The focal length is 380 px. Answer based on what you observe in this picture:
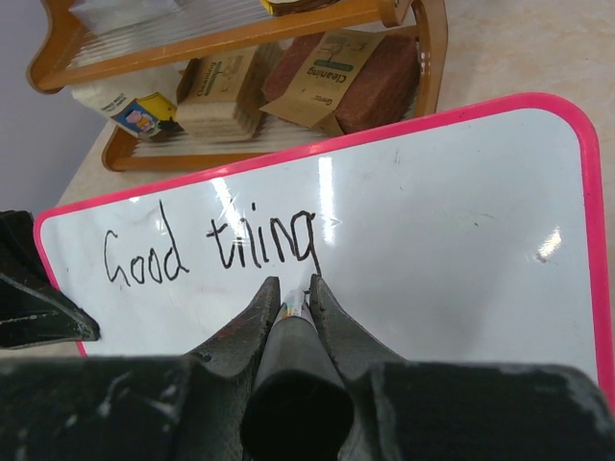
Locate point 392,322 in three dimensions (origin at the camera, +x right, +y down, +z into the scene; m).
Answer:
(0.043, 0.045, 0.191)

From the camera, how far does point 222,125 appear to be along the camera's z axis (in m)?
0.462

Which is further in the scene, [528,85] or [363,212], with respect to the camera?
[528,85]

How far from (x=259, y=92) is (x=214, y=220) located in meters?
0.308

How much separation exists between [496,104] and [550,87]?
0.270 meters

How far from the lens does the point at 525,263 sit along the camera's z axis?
0.521ft

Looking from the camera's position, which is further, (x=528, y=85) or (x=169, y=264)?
(x=528, y=85)

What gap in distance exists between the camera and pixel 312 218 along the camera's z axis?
193 mm

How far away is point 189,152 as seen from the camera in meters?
0.534

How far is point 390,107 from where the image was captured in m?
0.364

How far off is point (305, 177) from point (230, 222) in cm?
5.4

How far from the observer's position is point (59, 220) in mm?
272

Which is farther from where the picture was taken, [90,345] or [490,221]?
[90,345]

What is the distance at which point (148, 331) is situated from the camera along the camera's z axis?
0.268 meters

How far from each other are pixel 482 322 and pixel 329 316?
0.337 feet

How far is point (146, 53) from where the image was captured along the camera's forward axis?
0.391 metres

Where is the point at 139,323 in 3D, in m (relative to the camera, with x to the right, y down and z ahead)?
(-0.121, 0.064, 0.269)
